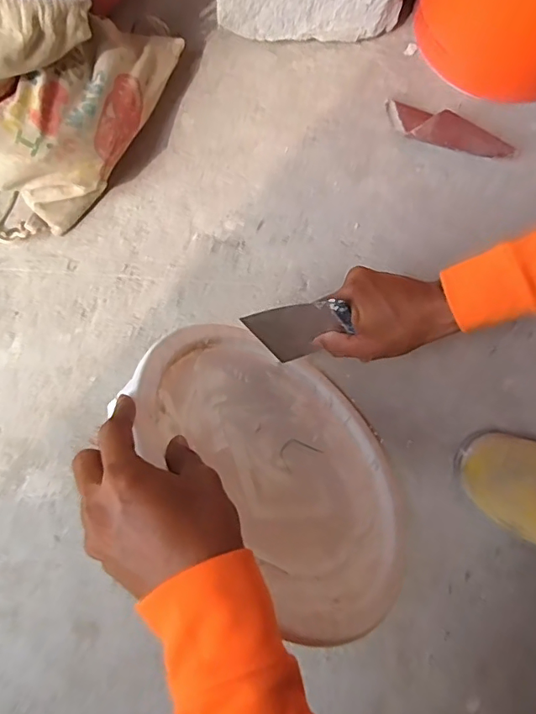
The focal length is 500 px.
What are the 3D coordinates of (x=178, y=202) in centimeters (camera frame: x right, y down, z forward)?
(-11.5, -19.9, 64.0)

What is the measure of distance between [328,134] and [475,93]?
212mm

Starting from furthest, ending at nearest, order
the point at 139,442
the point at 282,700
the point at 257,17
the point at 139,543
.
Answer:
the point at 257,17 → the point at 139,442 → the point at 139,543 → the point at 282,700

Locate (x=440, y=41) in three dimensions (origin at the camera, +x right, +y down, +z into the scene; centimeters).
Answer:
(22.7, -41.5, 65.4)

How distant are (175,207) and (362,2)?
35.3 cm

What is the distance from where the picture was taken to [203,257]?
2.036ft

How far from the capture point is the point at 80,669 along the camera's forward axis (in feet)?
1.65

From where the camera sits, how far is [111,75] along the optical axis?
570 millimetres

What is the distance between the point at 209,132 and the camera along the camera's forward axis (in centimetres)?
66.2

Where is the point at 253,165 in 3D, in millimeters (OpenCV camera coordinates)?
(-19, -252, 654)

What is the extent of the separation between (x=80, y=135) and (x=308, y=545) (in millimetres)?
486

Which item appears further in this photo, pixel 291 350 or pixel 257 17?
pixel 257 17

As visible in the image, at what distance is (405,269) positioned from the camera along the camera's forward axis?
61.9cm

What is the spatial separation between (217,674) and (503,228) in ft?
1.95

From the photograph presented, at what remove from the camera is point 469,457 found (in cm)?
53.4

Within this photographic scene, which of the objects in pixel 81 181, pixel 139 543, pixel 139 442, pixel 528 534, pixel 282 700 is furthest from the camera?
pixel 81 181

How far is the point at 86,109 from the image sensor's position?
0.55 m

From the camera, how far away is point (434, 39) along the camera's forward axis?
66.1cm

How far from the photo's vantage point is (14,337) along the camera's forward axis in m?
0.59

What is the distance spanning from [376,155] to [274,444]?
41.9 centimetres

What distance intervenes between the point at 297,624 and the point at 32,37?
576 mm

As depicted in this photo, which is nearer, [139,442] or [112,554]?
[112,554]
